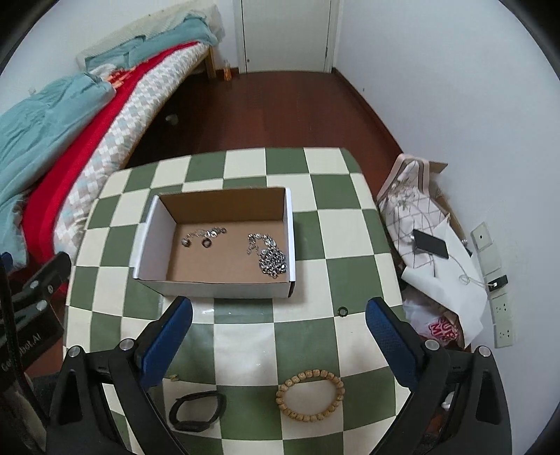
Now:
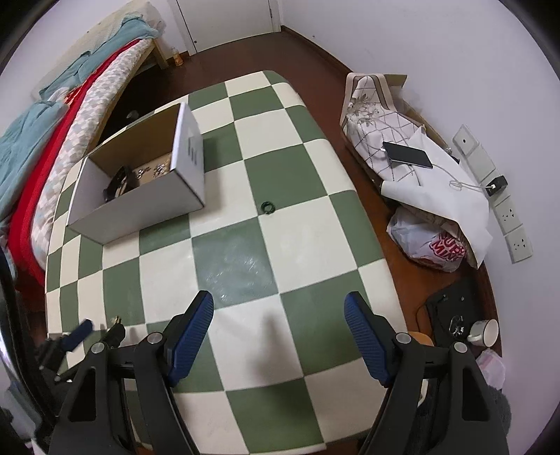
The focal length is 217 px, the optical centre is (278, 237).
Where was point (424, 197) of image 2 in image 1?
[436, 289]
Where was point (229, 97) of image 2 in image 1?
[310, 174]
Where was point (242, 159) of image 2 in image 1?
[324, 258]
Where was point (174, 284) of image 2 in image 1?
[252, 358]
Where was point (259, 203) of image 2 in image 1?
[337, 306]
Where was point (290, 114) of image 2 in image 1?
[366, 218]
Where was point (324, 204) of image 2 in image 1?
hidden
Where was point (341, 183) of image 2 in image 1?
[396, 299]
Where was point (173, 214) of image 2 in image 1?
[257, 296]
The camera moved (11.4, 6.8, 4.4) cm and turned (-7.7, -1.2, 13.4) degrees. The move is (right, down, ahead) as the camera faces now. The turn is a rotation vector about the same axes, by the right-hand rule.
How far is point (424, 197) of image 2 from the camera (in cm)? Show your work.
Match in image 1: (436, 289)
Lens distortion: too large to triangulate
Estimated depth ≈ 42.4 cm
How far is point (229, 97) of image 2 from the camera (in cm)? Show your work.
Match in image 1: (310, 174)
Lens distortion: too large to triangulate
Estimated depth ≈ 30.6 cm
